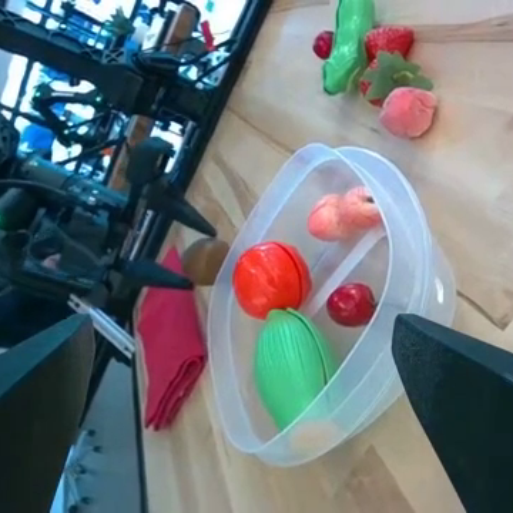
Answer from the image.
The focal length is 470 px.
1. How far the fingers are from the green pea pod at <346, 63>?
The gap is 306 millimetres.
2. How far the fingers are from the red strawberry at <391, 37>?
The gap is 287 millimetres.
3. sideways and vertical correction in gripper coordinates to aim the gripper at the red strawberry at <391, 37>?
It's 110 millimetres right and 82 millimetres up in the gripper's frame.
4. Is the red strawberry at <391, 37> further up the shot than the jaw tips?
Yes.
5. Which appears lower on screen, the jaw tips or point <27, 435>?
Point <27, 435> is lower in the 2D image.
